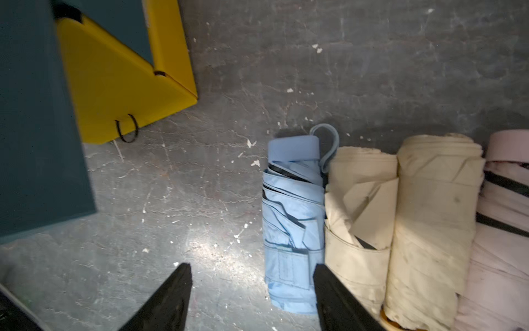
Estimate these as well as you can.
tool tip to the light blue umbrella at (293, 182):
10 cm
